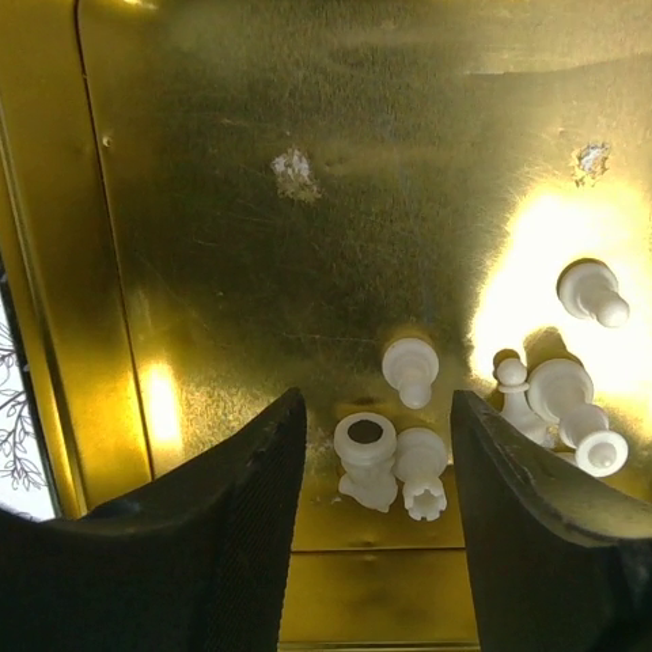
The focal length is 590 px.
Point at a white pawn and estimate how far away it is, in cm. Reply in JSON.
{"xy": [591, 299], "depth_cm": 15.1}
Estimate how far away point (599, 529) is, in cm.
6.4
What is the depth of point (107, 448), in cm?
14.5
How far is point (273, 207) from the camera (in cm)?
15.4
